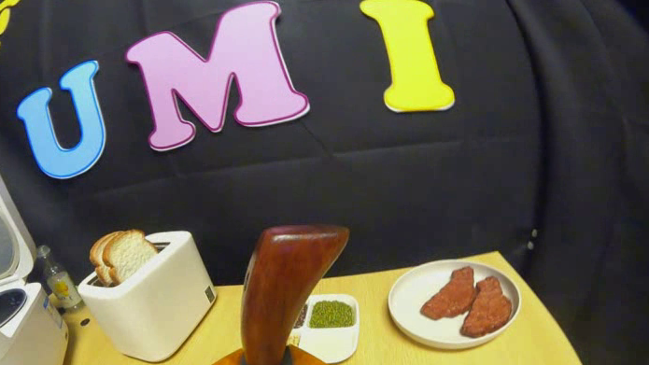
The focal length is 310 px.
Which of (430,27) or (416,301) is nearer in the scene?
(416,301)

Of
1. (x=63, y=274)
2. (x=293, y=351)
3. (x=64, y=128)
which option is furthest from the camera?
(x=64, y=128)

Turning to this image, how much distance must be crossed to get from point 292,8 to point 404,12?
0.229 m

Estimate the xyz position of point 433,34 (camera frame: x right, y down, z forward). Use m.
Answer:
(0.246, -0.356, 0.528)

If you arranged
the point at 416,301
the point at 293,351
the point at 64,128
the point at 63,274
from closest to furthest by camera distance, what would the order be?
1. the point at 293,351
2. the point at 416,301
3. the point at 63,274
4. the point at 64,128

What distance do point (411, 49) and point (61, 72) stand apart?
0.837 metres

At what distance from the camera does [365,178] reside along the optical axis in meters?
0.596

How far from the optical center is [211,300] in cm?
47.0

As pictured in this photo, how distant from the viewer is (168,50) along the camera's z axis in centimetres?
51.8

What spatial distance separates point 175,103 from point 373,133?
407 millimetres

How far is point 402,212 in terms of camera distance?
615 mm

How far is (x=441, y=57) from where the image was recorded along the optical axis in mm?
540

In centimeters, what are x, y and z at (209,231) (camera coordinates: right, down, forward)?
(-25.3, 12.1, 62.0)

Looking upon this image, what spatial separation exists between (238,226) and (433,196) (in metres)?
0.425

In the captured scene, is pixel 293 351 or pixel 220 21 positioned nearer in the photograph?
pixel 293 351

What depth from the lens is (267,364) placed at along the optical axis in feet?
0.319

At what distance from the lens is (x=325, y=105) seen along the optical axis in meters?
0.560

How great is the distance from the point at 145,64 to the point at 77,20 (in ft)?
1.070

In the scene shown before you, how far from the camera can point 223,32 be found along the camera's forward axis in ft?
1.689

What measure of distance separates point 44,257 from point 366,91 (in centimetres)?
80.2

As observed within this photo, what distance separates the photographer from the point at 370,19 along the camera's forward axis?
0.518 metres

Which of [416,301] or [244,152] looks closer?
[416,301]

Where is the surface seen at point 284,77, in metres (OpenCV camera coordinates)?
(-0.068, -0.233, 0.545)
